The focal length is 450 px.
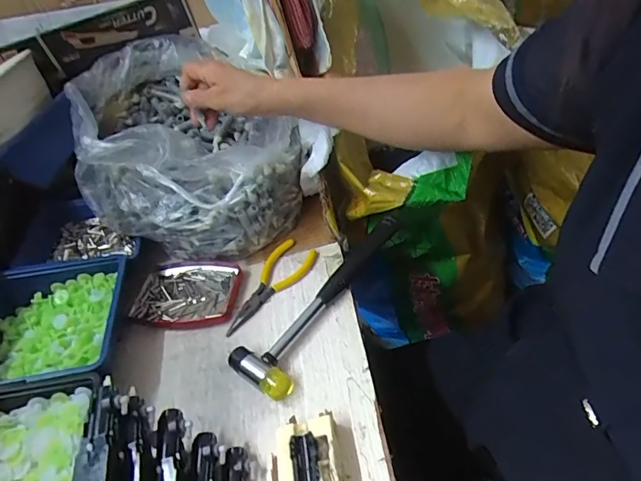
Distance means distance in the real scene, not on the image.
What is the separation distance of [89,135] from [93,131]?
0.012 metres

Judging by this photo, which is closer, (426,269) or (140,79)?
(140,79)

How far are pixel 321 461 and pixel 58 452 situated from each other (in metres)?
0.210

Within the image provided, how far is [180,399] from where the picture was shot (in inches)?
16.36

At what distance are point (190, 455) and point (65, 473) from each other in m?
0.096

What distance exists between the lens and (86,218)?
23.02 inches

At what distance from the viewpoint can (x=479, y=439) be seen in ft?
1.352

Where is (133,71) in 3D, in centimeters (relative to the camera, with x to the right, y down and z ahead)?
(-25.1, -22.6, 60.6)

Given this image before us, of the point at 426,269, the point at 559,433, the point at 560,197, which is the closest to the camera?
the point at 559,433

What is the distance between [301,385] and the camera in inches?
15.81

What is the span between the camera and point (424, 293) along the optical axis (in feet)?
2.314

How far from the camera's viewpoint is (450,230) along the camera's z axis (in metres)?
0.615

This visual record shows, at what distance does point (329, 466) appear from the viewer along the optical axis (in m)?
0.329

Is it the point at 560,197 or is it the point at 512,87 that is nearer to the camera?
the point at 512,87

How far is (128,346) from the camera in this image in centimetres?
47.2

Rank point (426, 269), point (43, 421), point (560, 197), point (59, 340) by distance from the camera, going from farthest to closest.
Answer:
point (426, 269) > point (560, 197) > point (59, 340) > point (43, 421)

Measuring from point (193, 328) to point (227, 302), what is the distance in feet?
0.142

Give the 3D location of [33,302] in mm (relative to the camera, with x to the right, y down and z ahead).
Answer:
(-312, 67, 492)

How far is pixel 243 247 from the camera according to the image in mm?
510

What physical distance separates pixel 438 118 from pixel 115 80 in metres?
0.460

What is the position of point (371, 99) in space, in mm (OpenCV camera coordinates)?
(49, -136, 434)

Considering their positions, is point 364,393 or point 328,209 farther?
point 328,209

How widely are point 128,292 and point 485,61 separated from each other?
1.758 ft
